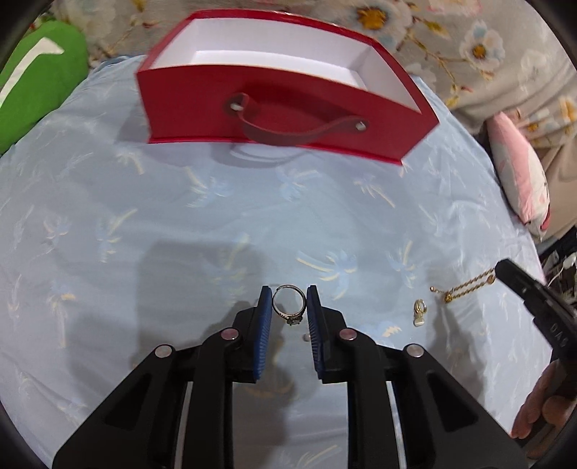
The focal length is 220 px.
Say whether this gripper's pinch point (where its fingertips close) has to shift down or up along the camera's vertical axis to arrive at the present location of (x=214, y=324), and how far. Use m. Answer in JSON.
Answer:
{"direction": "down", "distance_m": 0.025}

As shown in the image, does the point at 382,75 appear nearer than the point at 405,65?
Yes

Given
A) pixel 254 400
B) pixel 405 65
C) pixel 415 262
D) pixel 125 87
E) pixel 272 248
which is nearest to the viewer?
pixel 254 400

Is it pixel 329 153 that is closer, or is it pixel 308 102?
pixel 308 102

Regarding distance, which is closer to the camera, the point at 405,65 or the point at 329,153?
the point at 329,153

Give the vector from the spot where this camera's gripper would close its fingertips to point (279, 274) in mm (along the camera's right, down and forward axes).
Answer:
(-7, -5, 31)

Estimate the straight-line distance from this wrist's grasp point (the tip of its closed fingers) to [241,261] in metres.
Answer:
0.047

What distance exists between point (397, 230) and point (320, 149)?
4.95 inches

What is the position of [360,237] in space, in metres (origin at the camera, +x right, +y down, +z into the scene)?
(0.065, 0.003, 0.196)

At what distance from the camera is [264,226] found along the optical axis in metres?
0.178

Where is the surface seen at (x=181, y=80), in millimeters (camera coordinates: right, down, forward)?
(-90, -130, 139)

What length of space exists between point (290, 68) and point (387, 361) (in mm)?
403

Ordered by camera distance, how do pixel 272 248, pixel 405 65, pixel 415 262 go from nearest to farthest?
1. pixel 272 248
2. pixel 415 262
3. pixel 405 65

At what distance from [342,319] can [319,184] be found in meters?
0.153

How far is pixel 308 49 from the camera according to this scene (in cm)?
30.3

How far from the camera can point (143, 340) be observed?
0.374ft

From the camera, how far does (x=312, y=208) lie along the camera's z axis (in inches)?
7.82

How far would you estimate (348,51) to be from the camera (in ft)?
0.992

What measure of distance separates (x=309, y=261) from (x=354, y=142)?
157 millimetres

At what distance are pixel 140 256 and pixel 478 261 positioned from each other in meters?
0.396

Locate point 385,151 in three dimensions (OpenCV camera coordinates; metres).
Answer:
(0.126, -0.108, 0.256)

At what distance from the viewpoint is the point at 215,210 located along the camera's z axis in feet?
0.572

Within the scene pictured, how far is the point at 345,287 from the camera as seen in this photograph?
168 millimetres

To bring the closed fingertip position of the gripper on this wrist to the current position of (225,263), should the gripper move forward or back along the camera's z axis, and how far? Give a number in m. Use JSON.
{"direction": "forward", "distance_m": 0.025}

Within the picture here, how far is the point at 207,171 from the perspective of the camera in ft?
0.629

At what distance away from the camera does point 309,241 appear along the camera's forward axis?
181 mm

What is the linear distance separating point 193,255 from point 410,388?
0.502ft
